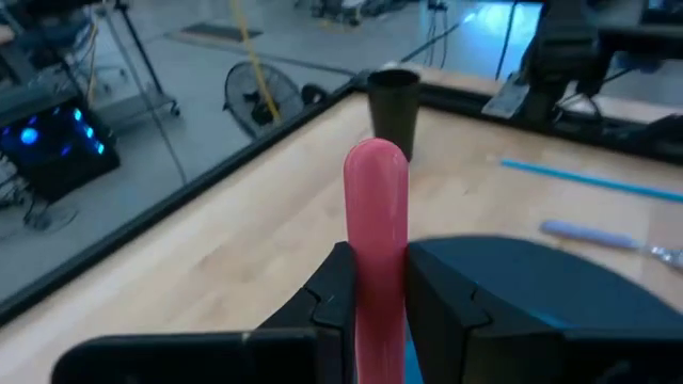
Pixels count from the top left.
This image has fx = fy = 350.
When you look at this photo, can you tell me which of the two, point [522, 171] or point [82, 202], is positioned farther away from the camera that took it? Reply in plain English.
I think point [82, 202].
is point [636, 34] closer than 240 millimetres to the camera
No
Distance from point [82, 202] to point [100, 80]? Reply in plain English.
Straight line: 1759 millimetres.
Guess how far point [53, 26] is from the lens. Reply in plain English.
Roughly 2685 millimetres from the viewpoint.
